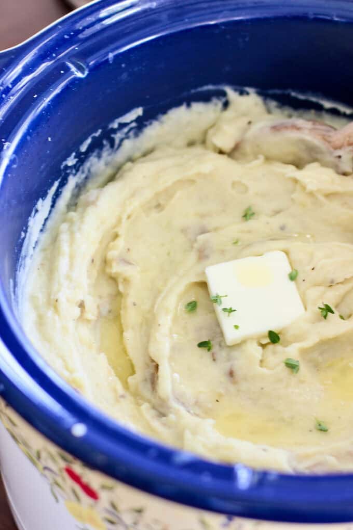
the pat of butter - width - 3 cm
depth of the pat of butter - 38 cm
